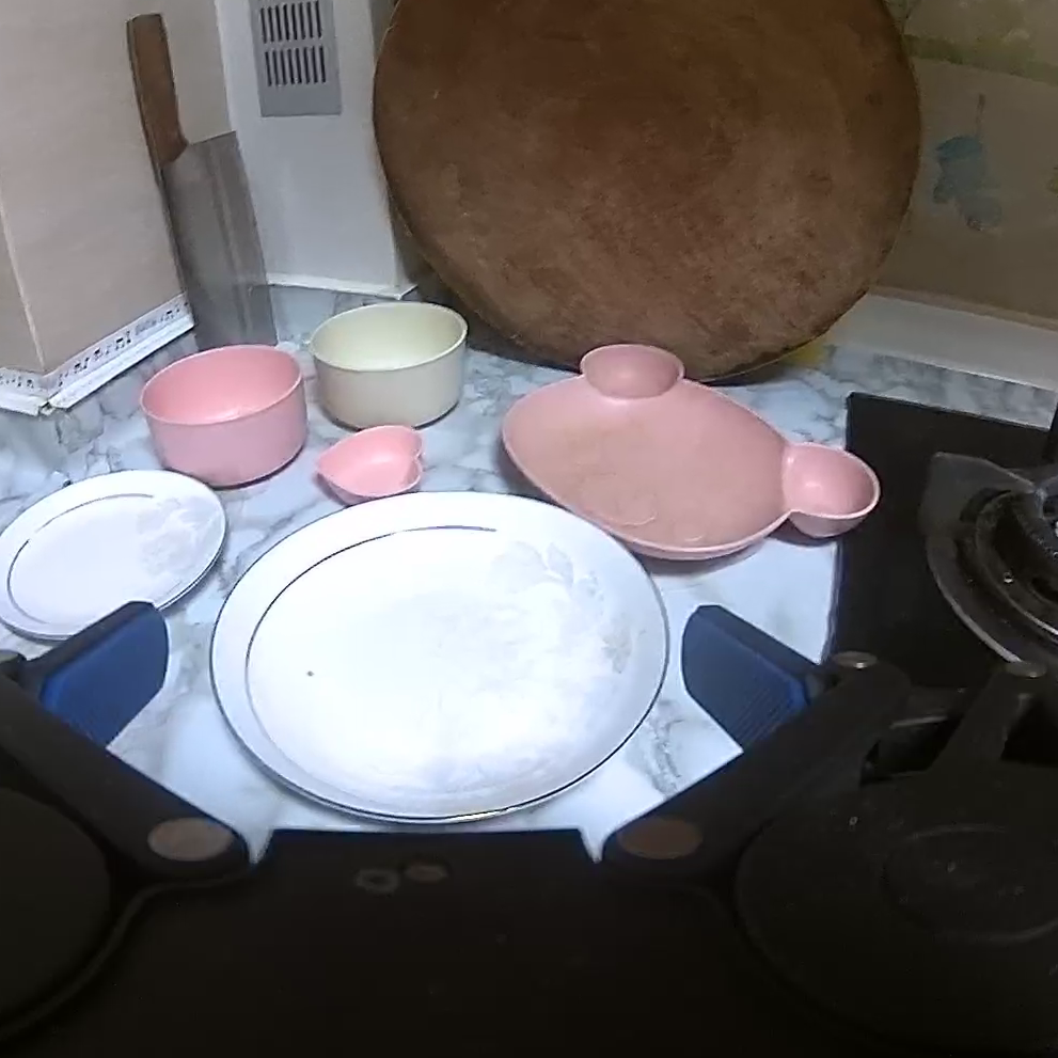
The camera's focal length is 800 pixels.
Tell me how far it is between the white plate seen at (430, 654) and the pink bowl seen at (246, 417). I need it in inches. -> 7.7 in or so.
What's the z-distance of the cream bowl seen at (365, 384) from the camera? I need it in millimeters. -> It's 524 mm away.
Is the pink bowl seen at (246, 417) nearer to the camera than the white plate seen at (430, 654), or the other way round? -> Closer: the white plate
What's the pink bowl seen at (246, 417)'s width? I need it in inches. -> I'd say 4.0 in.
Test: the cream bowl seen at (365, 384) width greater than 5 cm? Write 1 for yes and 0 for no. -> 1
